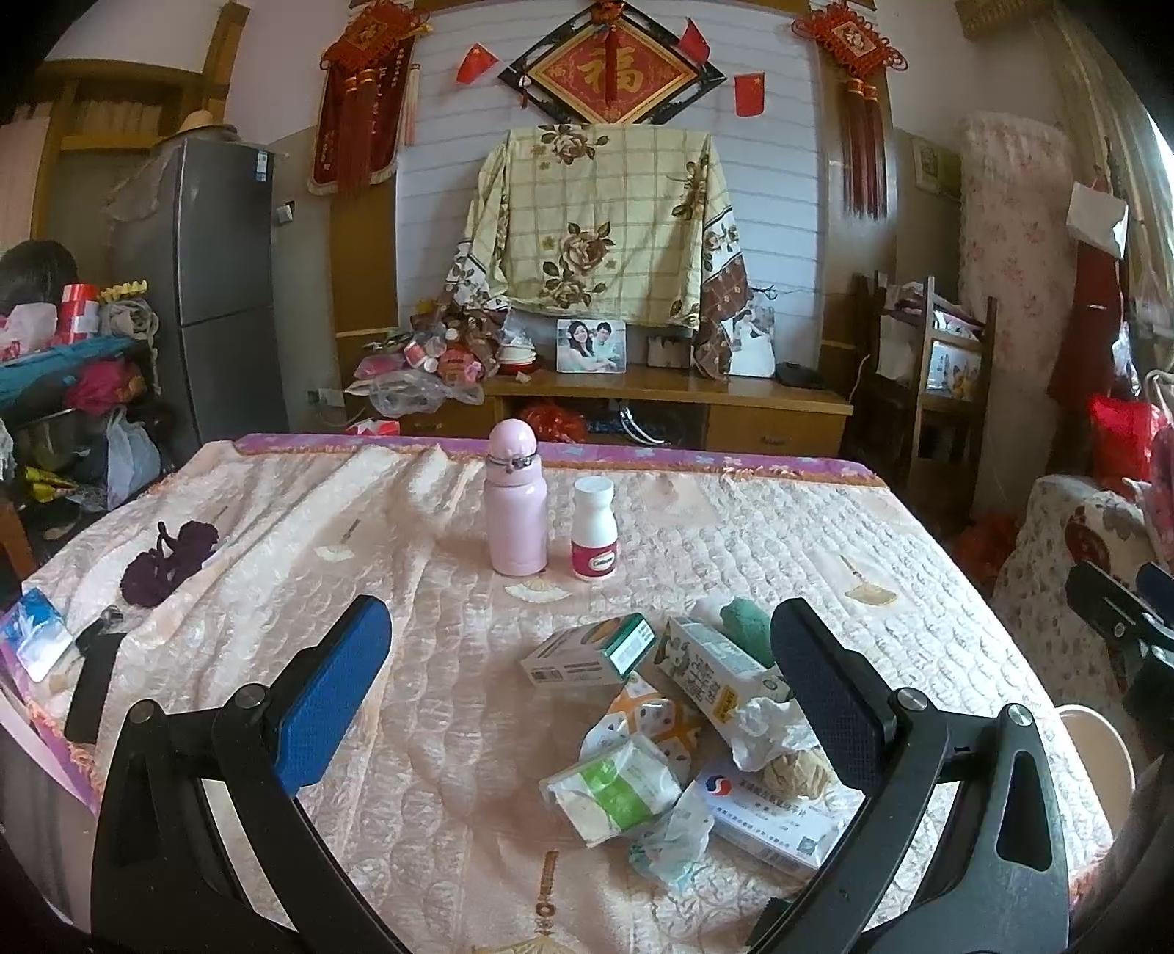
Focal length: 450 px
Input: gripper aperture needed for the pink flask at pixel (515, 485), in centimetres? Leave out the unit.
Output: 6.4
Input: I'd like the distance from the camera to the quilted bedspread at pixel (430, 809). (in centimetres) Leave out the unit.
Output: 23.4
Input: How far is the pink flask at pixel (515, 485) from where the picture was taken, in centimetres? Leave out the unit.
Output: 44.4
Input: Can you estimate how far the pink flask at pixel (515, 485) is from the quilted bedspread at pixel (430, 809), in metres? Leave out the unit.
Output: 0.305
